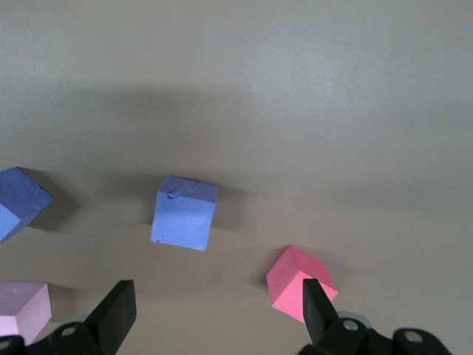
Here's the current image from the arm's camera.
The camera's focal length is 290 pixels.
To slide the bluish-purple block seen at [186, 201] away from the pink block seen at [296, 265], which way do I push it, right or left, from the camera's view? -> Left.
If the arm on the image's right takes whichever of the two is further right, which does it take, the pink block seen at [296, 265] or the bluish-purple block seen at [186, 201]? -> The pink block.
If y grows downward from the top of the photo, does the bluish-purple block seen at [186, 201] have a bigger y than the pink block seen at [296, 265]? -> No.
